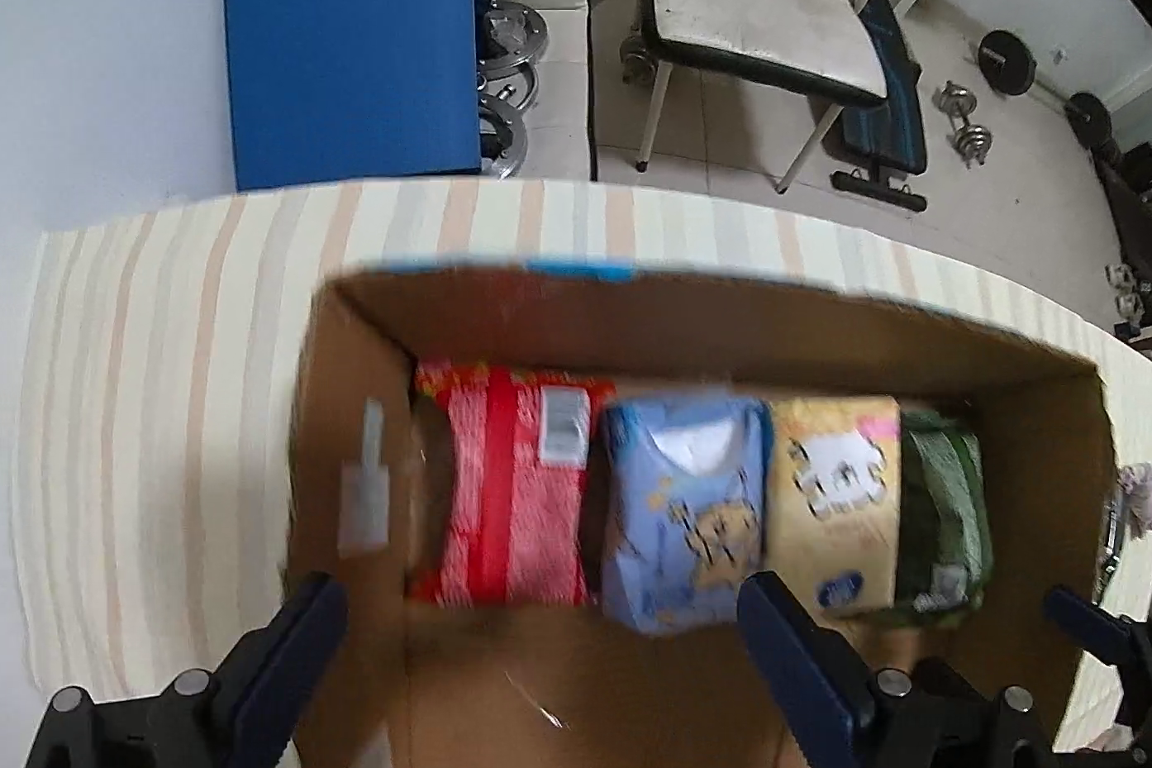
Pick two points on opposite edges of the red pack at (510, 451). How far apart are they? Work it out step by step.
Actual size ~ 9.5 cm
Opposite edges: (504, 603), (514, 370)
Apparent size = sqrt((514 - 504)**2 + (603 - 370)**2) = 233 px
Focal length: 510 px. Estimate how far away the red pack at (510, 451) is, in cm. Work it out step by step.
Distance from the camera = focal length * actual size / apparent size = 510 * 9.5 / 233 = 20.8 cm
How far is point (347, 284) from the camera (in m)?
0.129
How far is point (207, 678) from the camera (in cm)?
6.7
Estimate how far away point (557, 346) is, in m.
0.183
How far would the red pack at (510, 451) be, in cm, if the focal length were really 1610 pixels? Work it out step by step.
Distance from the camera = focal length * actual size / apparent size = 1610 * 9.5 / 233 = 65.6 cm
